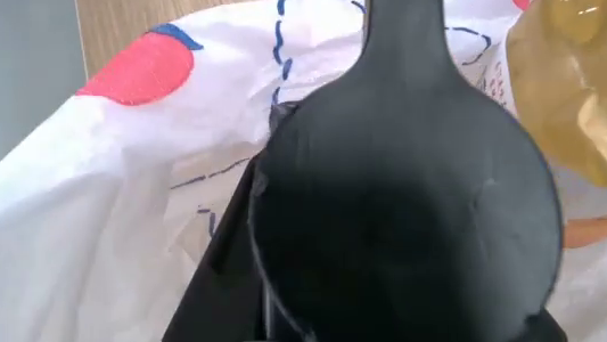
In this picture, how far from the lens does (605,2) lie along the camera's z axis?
0.068m

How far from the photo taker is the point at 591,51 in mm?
72

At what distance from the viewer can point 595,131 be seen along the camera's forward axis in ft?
0.244

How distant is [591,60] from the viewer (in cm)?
7.2

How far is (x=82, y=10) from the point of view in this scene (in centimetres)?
26.4

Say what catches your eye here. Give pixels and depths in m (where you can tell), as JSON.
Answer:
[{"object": "bag", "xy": [111, 205]}, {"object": "bottle", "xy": [588, 91], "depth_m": 0.074}]

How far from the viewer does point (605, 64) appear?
71mm
